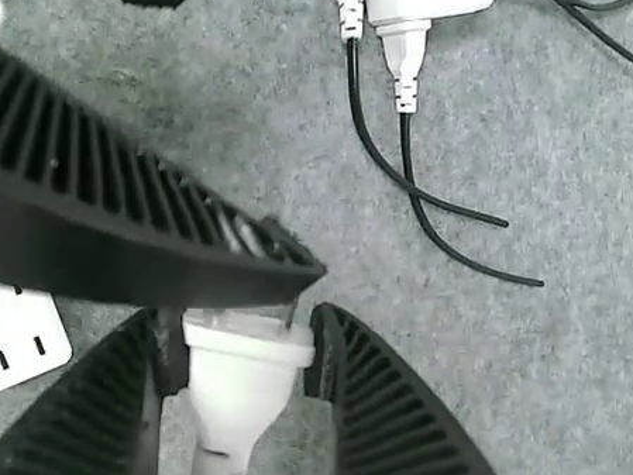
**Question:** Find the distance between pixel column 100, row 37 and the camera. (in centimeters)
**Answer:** 24.7 cm

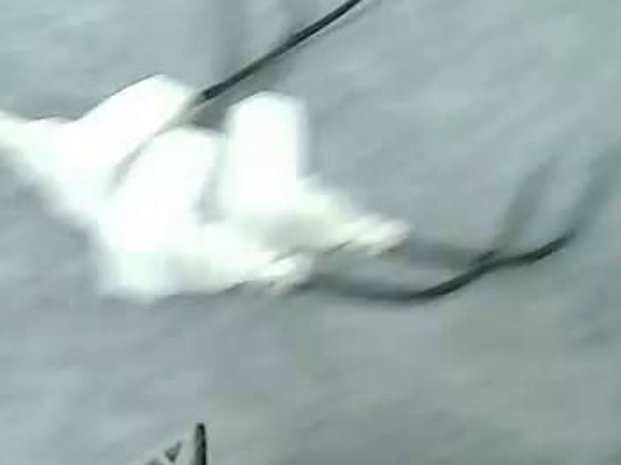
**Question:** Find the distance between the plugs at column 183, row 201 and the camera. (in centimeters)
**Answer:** 21.0 cm

